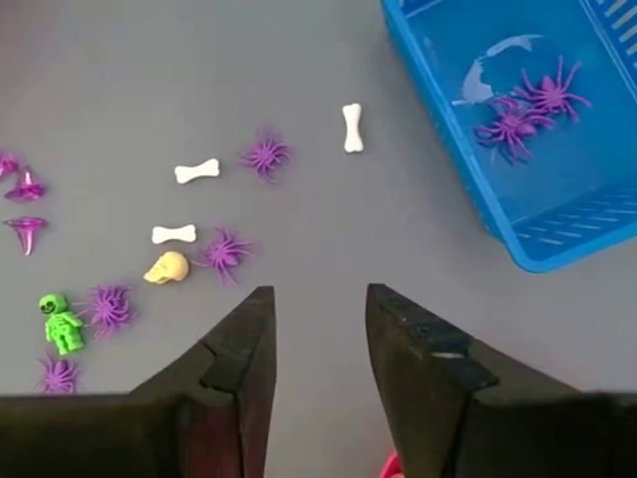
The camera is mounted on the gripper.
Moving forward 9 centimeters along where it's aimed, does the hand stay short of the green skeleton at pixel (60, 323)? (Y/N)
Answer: Y.
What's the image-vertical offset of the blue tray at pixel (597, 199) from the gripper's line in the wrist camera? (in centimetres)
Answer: Up 0.3 centimeters.
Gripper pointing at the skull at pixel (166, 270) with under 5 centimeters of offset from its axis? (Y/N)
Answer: N.
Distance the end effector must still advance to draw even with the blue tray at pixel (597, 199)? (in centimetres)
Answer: 9.3 centimeters.
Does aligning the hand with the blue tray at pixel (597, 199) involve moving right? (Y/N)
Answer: Y.
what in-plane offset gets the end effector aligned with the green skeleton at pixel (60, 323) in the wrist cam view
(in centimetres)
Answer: Left 13.3 centimeters; down 7.3 centimeters.
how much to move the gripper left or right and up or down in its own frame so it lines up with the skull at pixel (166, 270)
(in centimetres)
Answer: Left 7.1 centimeters; down 4.1 centimeters.
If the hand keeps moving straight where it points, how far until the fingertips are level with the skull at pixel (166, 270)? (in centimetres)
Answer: 11.2 centimeters.
